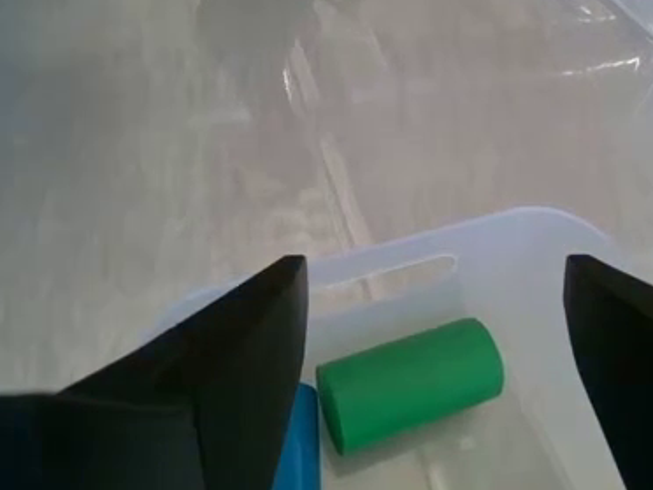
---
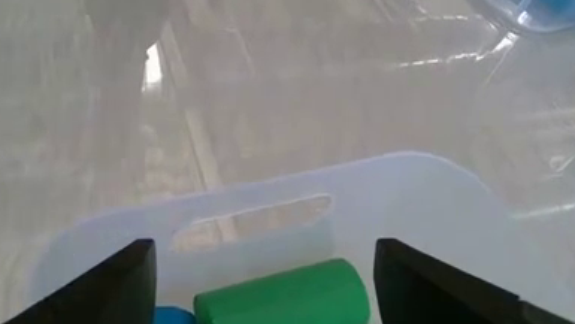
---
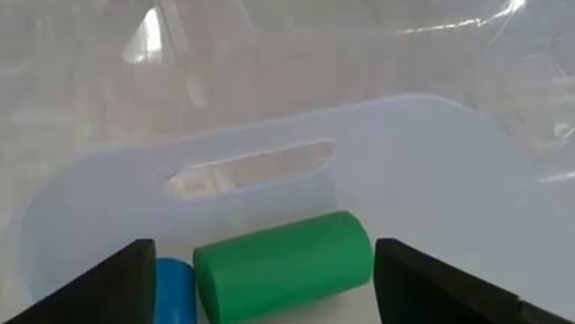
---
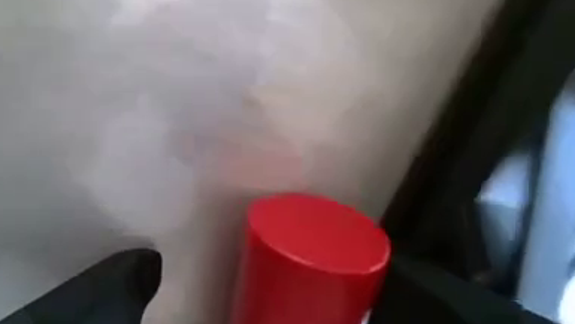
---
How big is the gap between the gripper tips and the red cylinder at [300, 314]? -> 0.019 m
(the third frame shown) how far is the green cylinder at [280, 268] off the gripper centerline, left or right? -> Right by 0.011 m
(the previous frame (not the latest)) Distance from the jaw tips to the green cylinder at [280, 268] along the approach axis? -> 0.051 m
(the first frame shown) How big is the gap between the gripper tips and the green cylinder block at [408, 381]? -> 0.090 m
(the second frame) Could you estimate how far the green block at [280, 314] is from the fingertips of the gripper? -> 0.069 m
